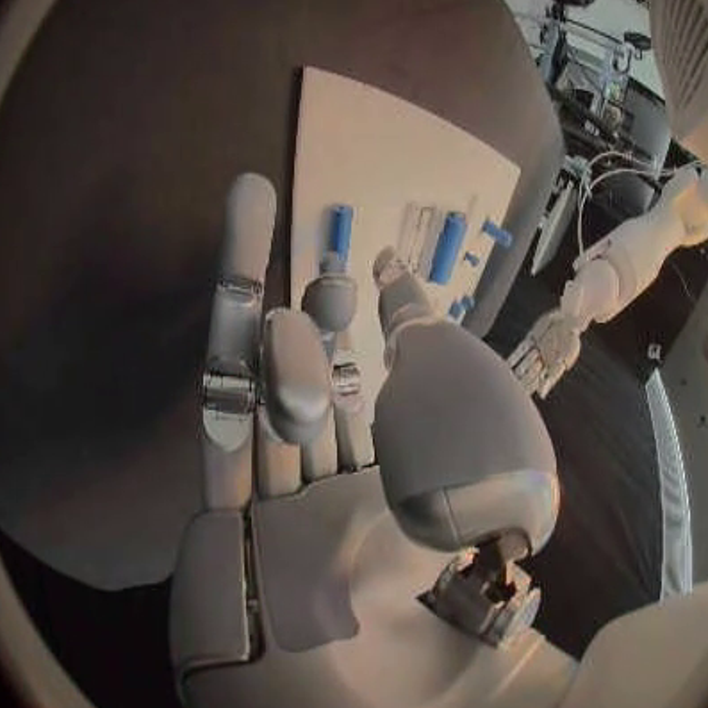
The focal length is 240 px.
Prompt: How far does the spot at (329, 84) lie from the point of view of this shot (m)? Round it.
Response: 0.10 m

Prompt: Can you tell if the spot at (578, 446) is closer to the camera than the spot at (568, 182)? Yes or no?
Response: No

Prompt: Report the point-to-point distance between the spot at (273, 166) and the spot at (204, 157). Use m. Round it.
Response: 0.04 m

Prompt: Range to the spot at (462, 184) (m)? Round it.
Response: 0.22 m

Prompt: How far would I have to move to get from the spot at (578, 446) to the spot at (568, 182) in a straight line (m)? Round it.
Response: 1.40 m

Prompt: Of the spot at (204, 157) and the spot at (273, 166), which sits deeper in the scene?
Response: The spot at (273, 166)

